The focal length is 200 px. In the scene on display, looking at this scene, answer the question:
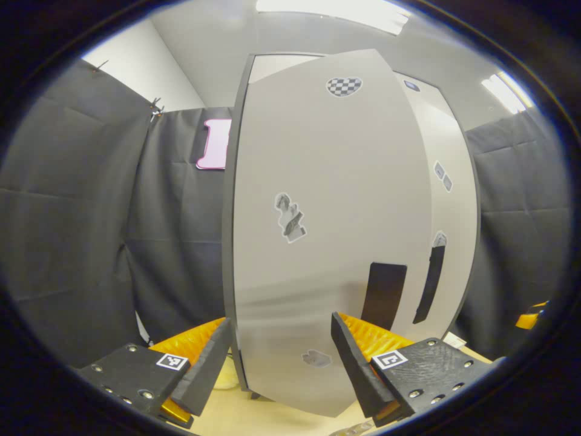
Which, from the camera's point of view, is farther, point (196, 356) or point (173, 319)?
point (173, 319)

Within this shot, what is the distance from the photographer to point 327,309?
0.686 feet

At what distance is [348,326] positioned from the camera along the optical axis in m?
0.121

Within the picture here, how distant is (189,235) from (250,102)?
2.147 ft

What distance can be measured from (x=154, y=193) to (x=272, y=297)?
2.630 feet

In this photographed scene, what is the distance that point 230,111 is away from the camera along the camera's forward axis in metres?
0.868

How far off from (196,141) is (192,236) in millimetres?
528

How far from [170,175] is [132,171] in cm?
22.2

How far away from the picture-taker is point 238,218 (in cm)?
28.1

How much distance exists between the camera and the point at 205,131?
824 mm

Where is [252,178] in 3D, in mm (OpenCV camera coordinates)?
(-55, -65, 272)

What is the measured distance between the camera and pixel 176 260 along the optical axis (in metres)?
0.701

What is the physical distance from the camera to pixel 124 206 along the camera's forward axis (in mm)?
635

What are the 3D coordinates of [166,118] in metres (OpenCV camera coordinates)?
(-0.688, -0.646, 0.793)

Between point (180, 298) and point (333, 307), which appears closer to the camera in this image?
point (333, 307)

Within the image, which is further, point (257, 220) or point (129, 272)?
point (129, 272)

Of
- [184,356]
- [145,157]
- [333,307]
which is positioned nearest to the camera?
[184,356]

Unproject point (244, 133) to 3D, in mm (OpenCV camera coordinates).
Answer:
(-75, -160, 287)

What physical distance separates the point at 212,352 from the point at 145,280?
84.4 centimetres

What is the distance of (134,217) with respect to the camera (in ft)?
2.206

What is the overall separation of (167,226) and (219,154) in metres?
0.436

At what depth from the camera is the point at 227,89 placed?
185.1cm

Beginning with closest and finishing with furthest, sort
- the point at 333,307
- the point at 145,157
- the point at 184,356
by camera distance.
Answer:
the point at 184,356 < the point at 333,307 < the point at 145,157
